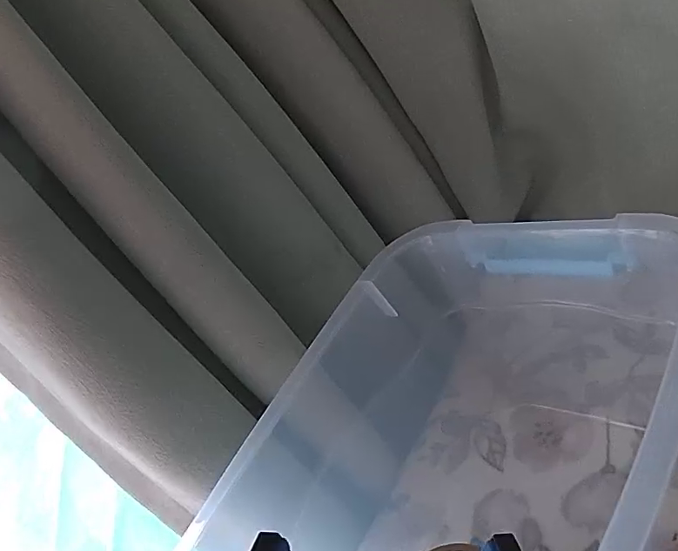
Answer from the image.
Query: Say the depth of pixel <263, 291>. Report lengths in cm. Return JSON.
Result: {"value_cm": 40.5}
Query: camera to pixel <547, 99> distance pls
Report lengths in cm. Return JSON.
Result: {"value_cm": 38.6}
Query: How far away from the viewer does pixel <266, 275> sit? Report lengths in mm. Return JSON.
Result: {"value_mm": 407}
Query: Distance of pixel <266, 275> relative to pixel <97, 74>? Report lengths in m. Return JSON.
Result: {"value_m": 0.199}
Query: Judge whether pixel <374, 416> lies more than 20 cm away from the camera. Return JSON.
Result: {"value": true}
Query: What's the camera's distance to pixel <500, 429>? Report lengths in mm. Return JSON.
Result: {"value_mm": 385}
